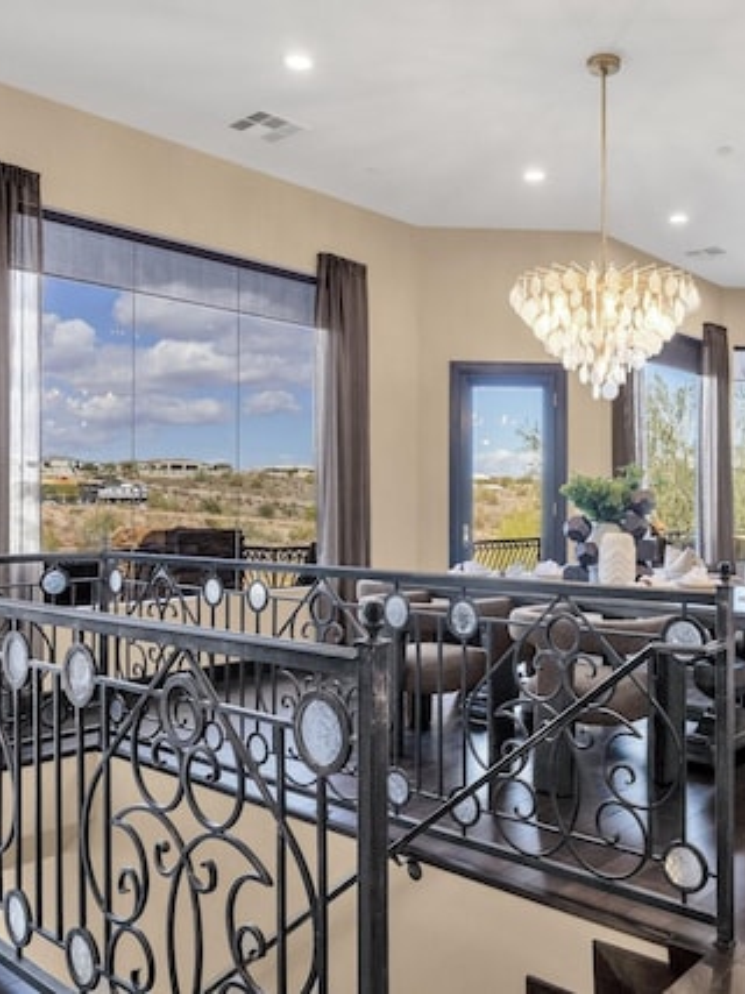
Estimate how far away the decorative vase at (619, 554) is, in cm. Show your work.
Edge pixels: (616, 530), (616, 584)
True size ≈ 26.8 cm
Size in the image = 584 − 530 = 54 px
Focal length ≈ 860 px
Distance from the camera = focal length × true size / size in the image = 860 × 26.8 / 54 = 426.8 cm
